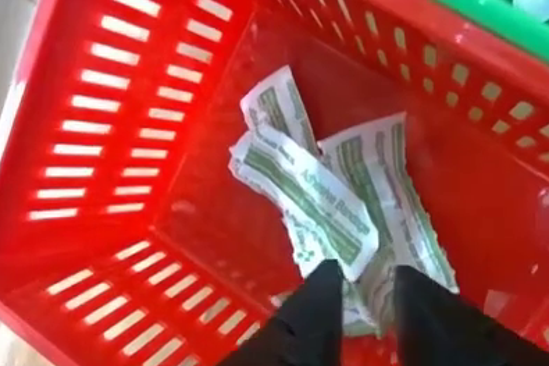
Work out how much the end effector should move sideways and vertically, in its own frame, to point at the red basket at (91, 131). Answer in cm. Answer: 7.6 cm left, then 3.2 cm up
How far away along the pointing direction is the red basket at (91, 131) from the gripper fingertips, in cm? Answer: 2.5 cm
